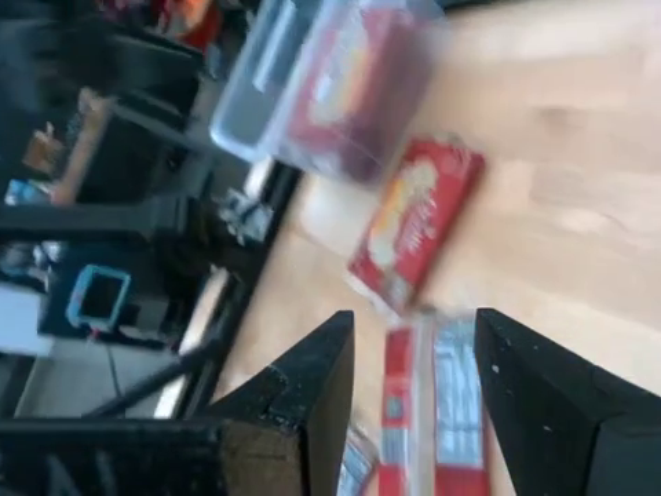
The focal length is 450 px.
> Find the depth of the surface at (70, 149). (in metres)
2.393m
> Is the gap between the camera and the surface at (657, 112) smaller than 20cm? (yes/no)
No
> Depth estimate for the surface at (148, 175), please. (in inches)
112.6in
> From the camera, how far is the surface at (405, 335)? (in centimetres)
39.3cm
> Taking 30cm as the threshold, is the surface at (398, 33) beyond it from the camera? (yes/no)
Yes
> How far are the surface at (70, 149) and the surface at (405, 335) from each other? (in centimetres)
250.8cm
